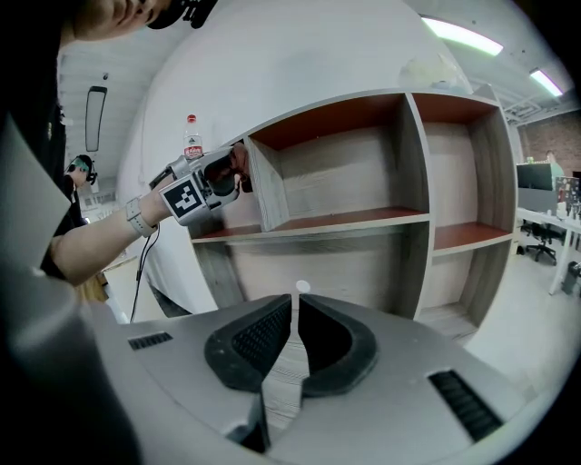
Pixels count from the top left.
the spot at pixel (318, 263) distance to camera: 16 in
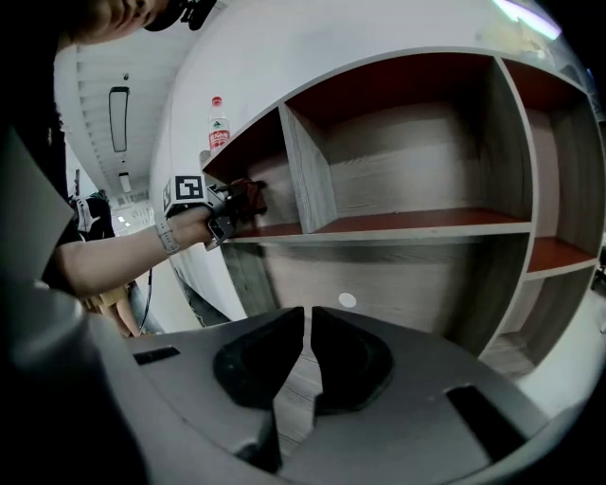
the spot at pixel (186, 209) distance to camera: 9 in
